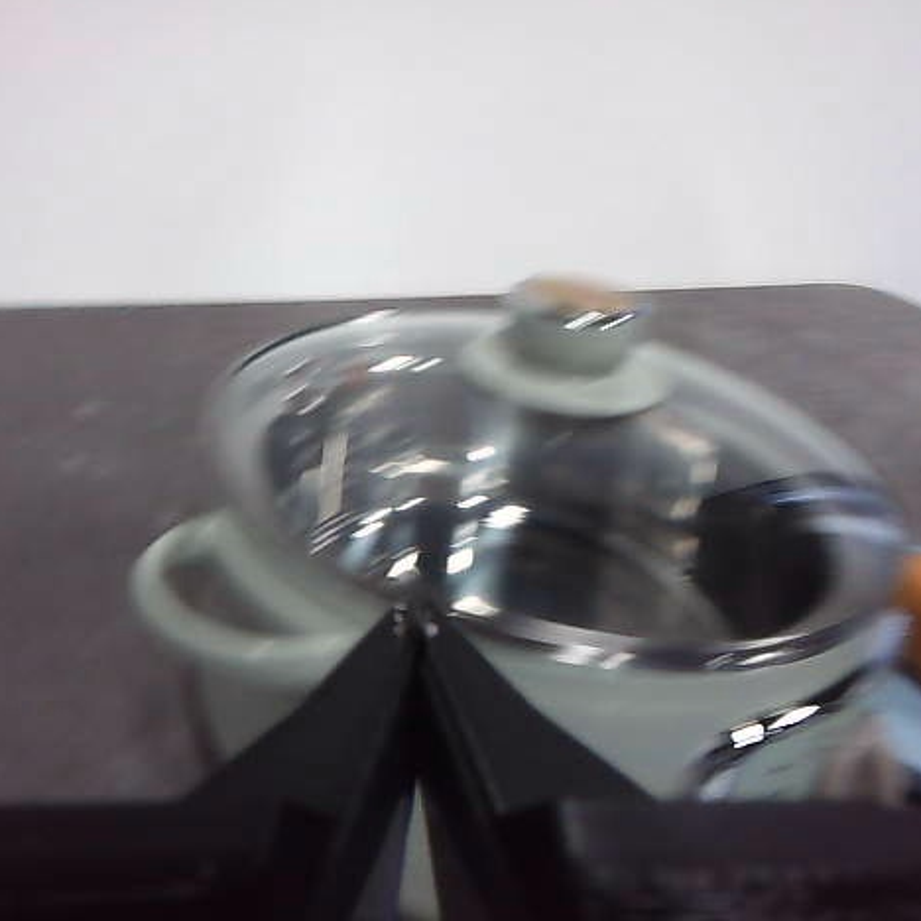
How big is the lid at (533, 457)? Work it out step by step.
Actual size: about 24.3 cm
Endpoints: (239, 368), (896, 568)
Size in the image = sqrt((896 - 239)^2 + (568 - 368)^2) = 687 px
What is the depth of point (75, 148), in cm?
70.6
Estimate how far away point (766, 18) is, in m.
0.896
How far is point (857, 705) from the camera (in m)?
0.267
